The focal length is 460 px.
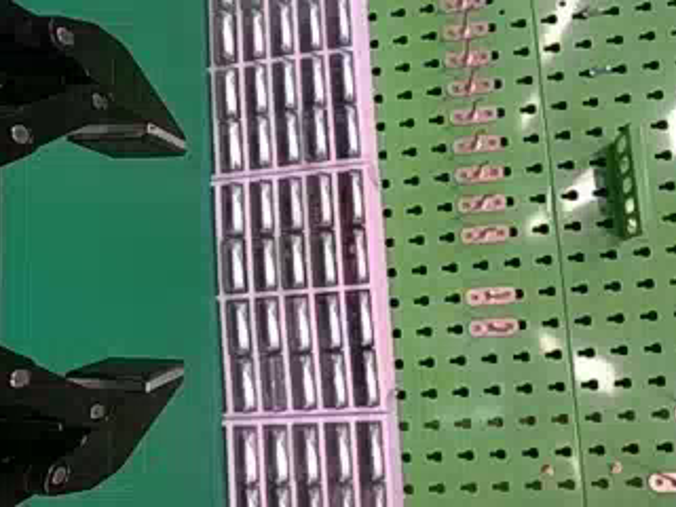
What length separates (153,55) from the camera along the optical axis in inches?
21.93

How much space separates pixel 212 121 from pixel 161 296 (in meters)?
0.280

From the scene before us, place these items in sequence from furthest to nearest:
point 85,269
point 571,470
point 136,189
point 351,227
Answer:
point 571,470
point 351,227
point 136,189
point 85,269

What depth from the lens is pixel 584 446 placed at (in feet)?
2.173

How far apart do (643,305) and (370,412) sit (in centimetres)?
45.1

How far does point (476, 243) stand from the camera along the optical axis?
2.378 feet

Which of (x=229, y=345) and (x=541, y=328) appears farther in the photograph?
(x=541, y=328)

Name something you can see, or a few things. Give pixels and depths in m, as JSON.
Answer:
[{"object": "green rack", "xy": [628, 184], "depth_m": 0.638}]

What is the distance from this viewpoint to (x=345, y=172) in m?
0.627

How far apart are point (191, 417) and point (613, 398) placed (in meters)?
0.607

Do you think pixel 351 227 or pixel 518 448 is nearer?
pixel 351 227

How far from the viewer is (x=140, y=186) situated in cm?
51.6

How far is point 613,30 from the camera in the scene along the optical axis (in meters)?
0.702

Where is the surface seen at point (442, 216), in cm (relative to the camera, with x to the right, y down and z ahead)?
(17.3, -6.1, 74.0)

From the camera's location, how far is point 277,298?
2.070 feet

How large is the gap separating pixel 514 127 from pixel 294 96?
357 mm

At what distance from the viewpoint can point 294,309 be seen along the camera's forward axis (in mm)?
625

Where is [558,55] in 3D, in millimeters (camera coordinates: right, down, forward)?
(363, -326, 719)
